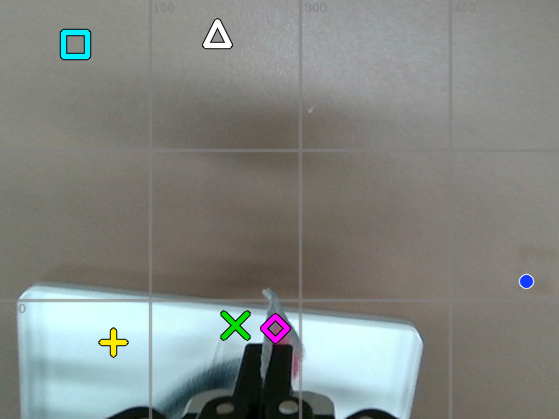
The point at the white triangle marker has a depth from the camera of 10 inches.
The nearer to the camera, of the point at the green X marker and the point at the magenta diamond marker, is the point at the magenta diamond marker.
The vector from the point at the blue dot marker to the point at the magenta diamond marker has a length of 7 inches.
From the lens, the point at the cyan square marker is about 10 inches away.
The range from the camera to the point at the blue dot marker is 11 inches.
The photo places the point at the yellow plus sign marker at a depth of 11 inches.
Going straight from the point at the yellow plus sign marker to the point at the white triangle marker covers 7 inches.
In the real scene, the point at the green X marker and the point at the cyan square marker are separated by 7 inches, point to point.
